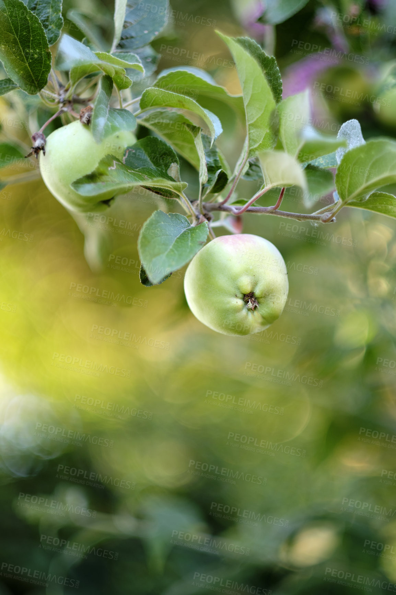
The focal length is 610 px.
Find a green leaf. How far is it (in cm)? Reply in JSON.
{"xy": [255, 99], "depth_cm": 36.2}
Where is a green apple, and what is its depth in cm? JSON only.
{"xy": [236, 284], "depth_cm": 39.4}
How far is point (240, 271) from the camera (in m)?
0.390
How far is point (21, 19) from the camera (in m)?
0.406
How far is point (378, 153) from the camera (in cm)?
34.7
